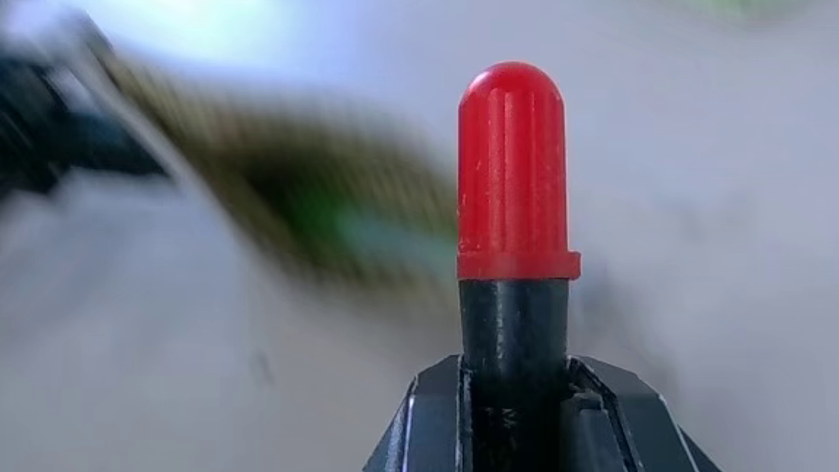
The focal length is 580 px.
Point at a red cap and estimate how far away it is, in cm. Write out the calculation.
Pixel: (514, 184)
Edge pixels: (518, 63), (518, 278)
Size in pixels = 278 - 63 = 215 px
Actual size ≈ 3.4 cm
Depth = focal length · actual size / size in pixels = 580 · 3.4 / 215 = 9.2 cm
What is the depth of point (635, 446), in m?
0.07
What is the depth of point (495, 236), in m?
0.09
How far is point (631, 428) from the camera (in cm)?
7.1
